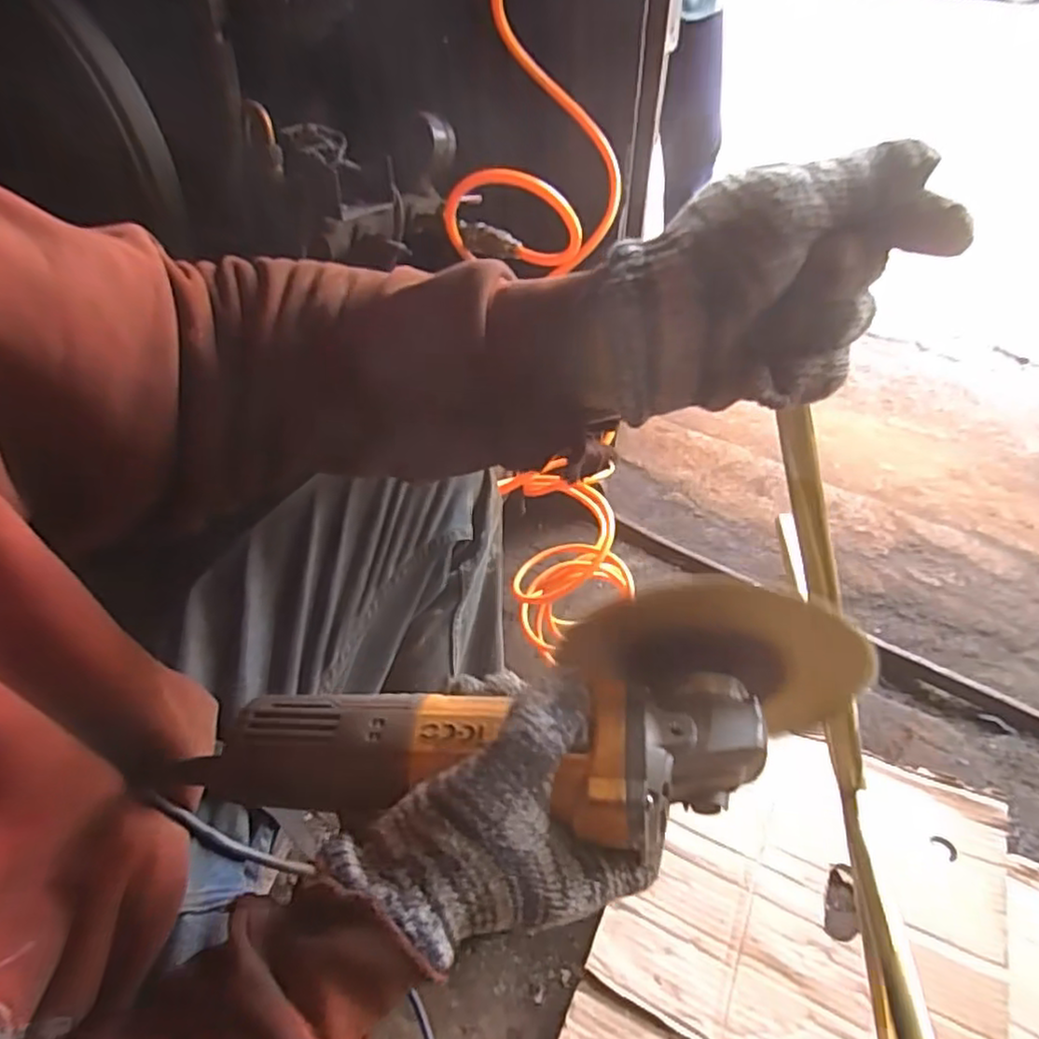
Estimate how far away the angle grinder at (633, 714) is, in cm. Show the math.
Opposite edges: (214, 797), (847, 623)
Physical size ≈ 31.7 cm
Apparent size = √((847 - 214)² + (797 - 623)²) = 656 px
Focal length ≈ 670 px
Distance = focal length · physical size / apparent size = 670 · 31.7 / 656 = 32.4 cm
